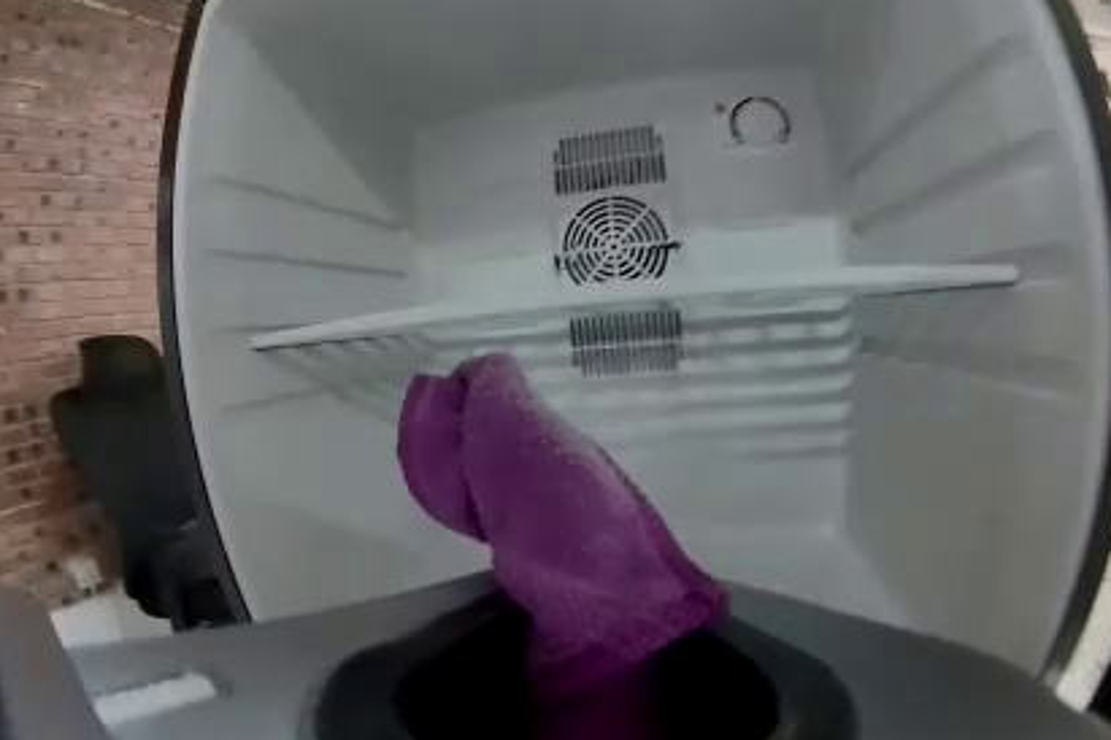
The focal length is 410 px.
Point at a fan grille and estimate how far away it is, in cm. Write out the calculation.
Position in the image: (614, 241)
Opposite edges: (563, 239), (671, 239)
Size in pixels = 671 − 563 = 108 px
Real size ≈ 8.2 cm
Depth = focal length × real size ÷ size in pixels = 410 × 8.2 ÷ 108 = 31.1 cm
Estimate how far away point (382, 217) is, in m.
0.285
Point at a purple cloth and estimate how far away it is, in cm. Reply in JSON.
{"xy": [585, 552], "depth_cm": 8.2}
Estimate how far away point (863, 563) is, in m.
0.240
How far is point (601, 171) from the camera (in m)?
0.297
